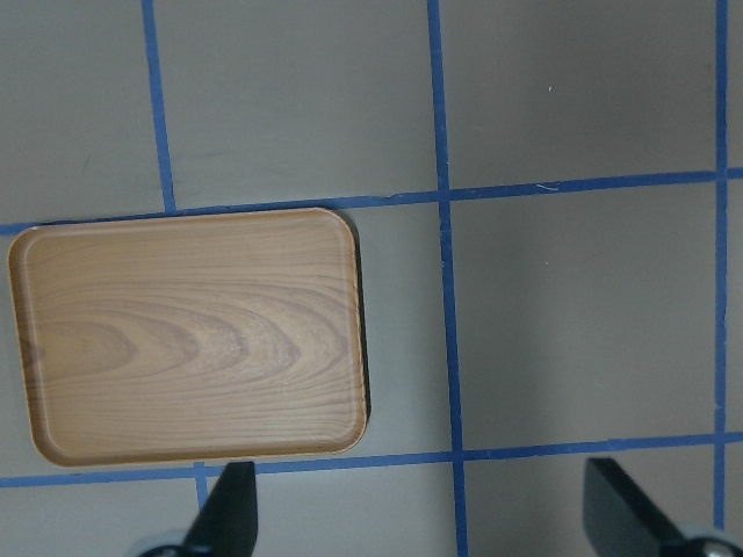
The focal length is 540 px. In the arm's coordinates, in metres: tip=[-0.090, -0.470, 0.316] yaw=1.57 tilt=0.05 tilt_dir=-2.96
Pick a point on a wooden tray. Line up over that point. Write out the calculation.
Wooden tray: at (189, 337)
Spot straight below the gripper: (394, 318)
Offset right in the image ≈ -0.188 m
Offset up in the image ≈ -0.014 m
Image right, in the arm's axes = (cos(yaw), sin(yaw)) = (cos(1.57), sin(1.57)) = (0.001, 1.000)
Image up, in the arm's axes = (-sin(yaw), cos(yaw)) = (-1.000, 0.001)
Move = offset right * image right + offset up * image up = -0.188 * (0.001, 1.000) + (-0.014) * (-1.000, 0.001) = (0.014, -0.188) m
New position = tip + move = (-0.090, -0.470) + (0.014, -0.188) = (-0.076, -0.658) m
Distance to move = sqrt(0.014^2 + (-0.188)^2) = 0.189 m
Already lined up (within 0.02 m)? 0.189 >= 0.02, so no
